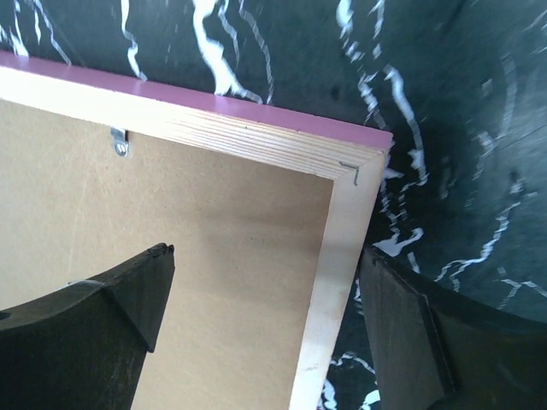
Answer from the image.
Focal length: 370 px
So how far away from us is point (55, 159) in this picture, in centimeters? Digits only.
19.2

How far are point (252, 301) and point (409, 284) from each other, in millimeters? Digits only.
109

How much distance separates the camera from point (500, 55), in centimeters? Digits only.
11.0

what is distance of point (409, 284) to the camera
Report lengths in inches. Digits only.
3.9

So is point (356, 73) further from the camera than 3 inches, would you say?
Yes

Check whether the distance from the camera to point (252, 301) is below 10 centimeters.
No

